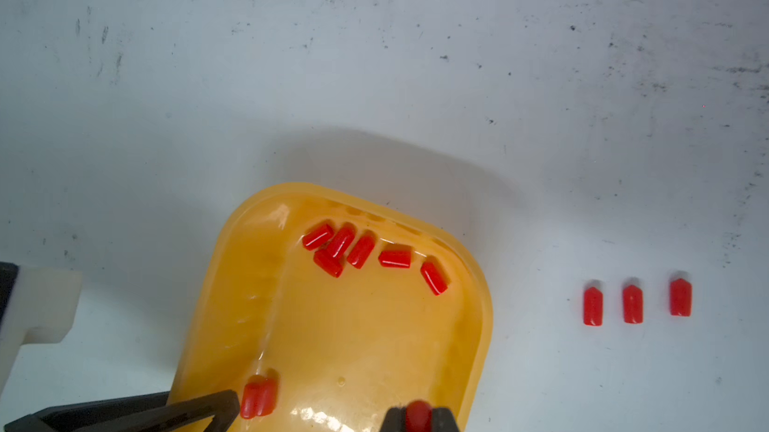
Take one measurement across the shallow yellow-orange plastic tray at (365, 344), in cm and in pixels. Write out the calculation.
Real span: about 16.7 cm
Edges: (188, 338), (465, 423)
Span in the image = sqrt((465 - 188)^2 + (423 - 338)^2) = 290 px
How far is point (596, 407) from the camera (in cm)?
22.5
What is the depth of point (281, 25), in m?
0.242
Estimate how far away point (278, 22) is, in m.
0.242
